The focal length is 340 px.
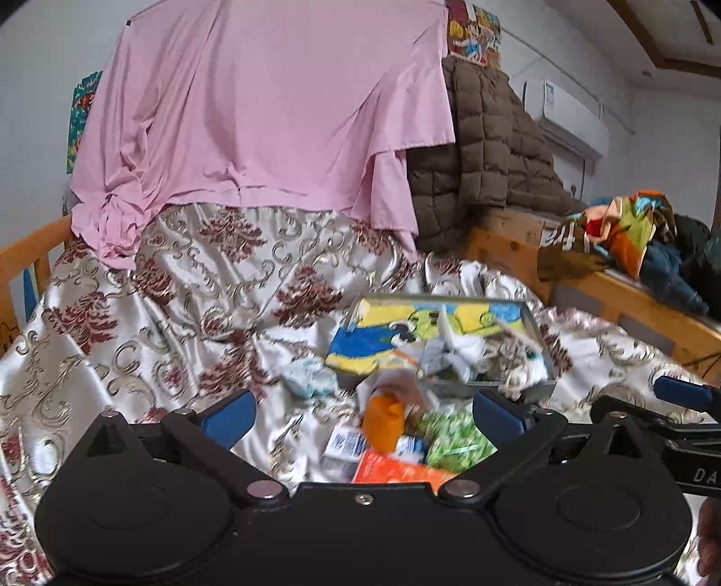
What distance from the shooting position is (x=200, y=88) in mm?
820

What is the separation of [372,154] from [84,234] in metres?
0.798

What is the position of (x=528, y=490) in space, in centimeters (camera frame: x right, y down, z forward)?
(3.2, 3.5, 5.4)

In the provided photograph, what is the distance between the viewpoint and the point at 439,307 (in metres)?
0.680

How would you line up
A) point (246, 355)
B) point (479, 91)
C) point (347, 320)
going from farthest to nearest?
point (479, 91), point (347, 320), point (246, 355)

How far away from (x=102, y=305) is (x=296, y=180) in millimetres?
748

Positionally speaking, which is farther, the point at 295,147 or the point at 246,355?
the point at 295,147

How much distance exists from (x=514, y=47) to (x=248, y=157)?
1528 mm

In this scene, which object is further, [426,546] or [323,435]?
[323,435]

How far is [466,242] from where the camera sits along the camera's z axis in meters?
0.951

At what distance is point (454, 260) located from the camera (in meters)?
0.891

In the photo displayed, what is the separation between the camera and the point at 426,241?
965 mm

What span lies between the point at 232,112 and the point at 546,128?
1.556 m

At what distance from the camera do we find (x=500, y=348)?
45.4 cm

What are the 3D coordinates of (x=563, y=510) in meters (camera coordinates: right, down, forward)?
(0.037, 0.037, 0.047)

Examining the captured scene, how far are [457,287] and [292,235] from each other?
410mm

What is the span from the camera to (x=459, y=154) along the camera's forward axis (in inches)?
34.42

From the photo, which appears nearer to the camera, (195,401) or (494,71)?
(195,401)

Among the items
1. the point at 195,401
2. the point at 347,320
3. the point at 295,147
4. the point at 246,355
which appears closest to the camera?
the point at 195,401

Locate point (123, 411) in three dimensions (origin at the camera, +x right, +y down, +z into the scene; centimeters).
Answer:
(-26.5, 10.9, 28.9)

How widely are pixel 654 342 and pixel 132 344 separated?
0.890 meters

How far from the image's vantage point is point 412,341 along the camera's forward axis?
60.6cm

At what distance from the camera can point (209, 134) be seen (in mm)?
898
